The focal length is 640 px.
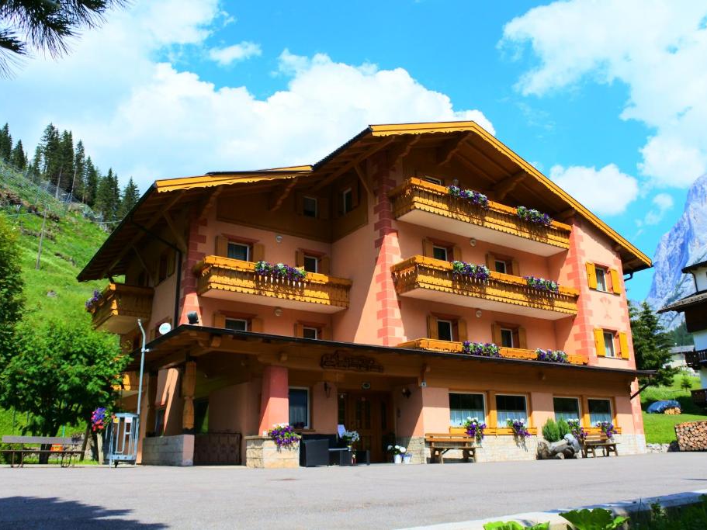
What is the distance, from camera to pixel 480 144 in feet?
93.8

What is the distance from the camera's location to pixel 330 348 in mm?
20555

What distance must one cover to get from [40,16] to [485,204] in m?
23.1

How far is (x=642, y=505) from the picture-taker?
561cm

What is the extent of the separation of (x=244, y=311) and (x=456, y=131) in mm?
11516

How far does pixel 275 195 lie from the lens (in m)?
25.9

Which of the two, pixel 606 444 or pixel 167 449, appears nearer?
pixel 167 449

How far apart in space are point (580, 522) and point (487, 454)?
20.5m

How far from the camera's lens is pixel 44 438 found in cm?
1896

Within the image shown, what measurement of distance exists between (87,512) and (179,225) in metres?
18.7

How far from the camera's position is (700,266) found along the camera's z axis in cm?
4663

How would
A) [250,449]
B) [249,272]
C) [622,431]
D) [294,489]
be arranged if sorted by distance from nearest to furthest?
[294,489] < [250,449] < [249,272] < [622,431]

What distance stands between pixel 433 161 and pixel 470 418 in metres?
11.2

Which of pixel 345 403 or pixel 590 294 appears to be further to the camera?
pixel 590 294

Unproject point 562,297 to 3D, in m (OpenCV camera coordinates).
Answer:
(9.55, 1.49, 29.51)

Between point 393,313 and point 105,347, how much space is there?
11.0 meters

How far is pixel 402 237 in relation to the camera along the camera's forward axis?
26.1 metres

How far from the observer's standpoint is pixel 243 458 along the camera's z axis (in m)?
20.1

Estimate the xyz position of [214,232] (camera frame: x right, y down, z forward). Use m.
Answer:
(-5.32, -1.25, 24.56)

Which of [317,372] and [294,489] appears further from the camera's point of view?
[317,372]

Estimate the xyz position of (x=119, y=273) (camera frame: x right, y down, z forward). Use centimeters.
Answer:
(-1251, 45, 3412)

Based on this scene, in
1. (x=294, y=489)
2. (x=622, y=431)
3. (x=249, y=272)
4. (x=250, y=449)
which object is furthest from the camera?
(x=622, y=431)

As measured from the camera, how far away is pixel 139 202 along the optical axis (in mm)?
22982
